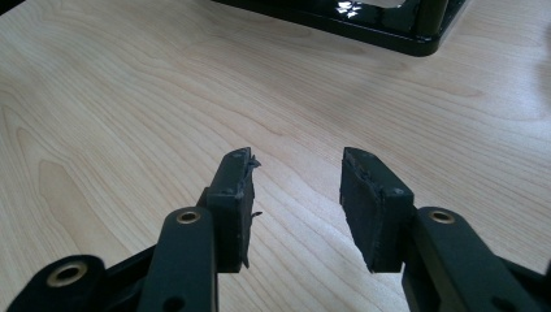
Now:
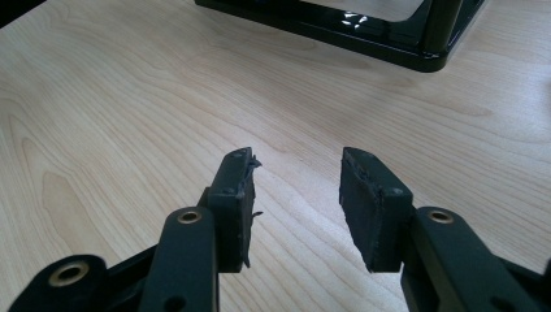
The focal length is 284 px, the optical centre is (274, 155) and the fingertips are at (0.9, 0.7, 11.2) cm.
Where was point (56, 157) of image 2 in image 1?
[52, 146]
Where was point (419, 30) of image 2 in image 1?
[411, 16]
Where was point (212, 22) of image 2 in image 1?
[207, 12]
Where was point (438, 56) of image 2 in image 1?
[431, 40]
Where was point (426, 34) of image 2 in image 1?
[419, 19]
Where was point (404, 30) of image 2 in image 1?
[397, 16]
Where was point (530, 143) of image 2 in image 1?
[520, 121]
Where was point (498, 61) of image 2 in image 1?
[488, 45]
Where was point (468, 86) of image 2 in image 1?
[460, 69]
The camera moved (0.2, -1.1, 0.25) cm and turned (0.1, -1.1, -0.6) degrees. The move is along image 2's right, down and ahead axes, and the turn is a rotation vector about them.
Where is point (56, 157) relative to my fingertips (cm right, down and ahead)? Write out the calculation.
Match in image 1: (52, 146)
Lens distortion: small
Corrected for the turn = (52, 146) rotated by (-0.1, 1.1, 0.6) degrees = (61, 144)
Shift in y = 144 − 157 = -13 px
Pixels from centre = 144 − 155 = -11 px
Depth = (focal length × move down − pixels from centre × move ahead) ÷ shift = (284 × (-1.1) − (-11) × 0.25) ÷ (-13) = (-312.4 − (-2.75)) ÷ (-13) = -309.65 ÷ (-13) = 23.8 cm
Right of the camera ≈ -18.5 cm
Down from the camera ≈ 0.2 cm
From the fingertips = (right, down, depth) − fingertips = (-18.5, 0.2, 23.8) − (0.9, 0.7, 11.2) = (-19.4, -0.5, 12.6) cm
Between the fingers? no
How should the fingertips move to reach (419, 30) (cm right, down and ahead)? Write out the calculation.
Match in image 1: (411, 16)
Lens distortion: small
Corrected for the turn = (411, 16) rotated by (-0.1, 1.1, 0.6) degrees = (419, 17)
Shift in y = 17 − 30 = -13 px
Pixels from centre = 17 − 155 = -138 px
Depth = (focal length × move down − pixels from centre × move ahead) ÷ shift = (284 × (-1.1) − (-138) × 0.25) ÷ (-13) = (-312.4 − (-34.5)) ÷ (-13) = -277.9 ÷ (-13) = 21.4 cm
Right of the camera = (x − centre x) × depth ÷ focal length = (419 − 274) × 21.4 ÷ 284 = 10.9 cm
Down from the camera = (y − centre y) × depth ÷ focal length = (30 − 155) × 21.4 ÷ 284 = -9.4 cm
From the fingertips = (right, down, depth) − fingertips = (10.9, -9.4, 21.4) − (0.9, 0.7, 11.2) = (10.0, -10.1, 10.2) cm
Between the fingers? no
